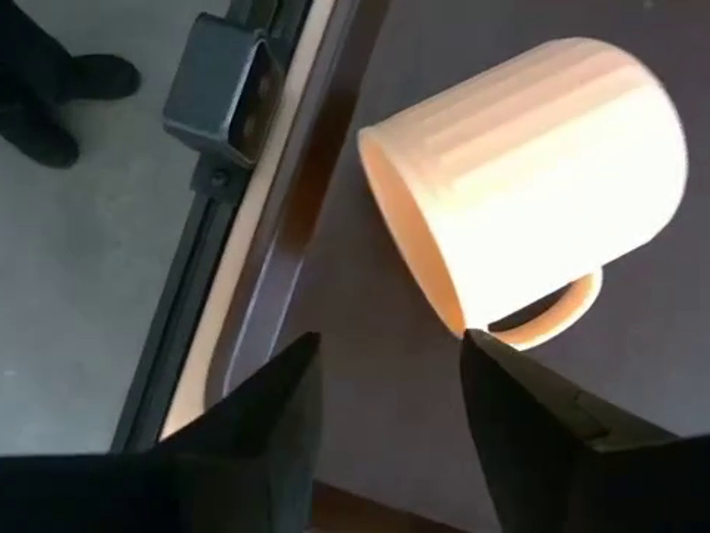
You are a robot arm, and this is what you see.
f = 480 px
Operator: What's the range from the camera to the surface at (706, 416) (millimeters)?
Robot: ~230 mm
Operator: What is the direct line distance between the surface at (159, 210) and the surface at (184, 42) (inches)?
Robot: ~14.4 in
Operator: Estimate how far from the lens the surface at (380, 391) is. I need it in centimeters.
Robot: ~22.8 cm
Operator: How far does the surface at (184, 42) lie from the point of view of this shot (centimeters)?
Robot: ~101.3 cm
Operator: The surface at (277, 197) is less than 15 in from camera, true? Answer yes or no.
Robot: yes
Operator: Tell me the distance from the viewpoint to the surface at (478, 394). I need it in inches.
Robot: ~3.6 in
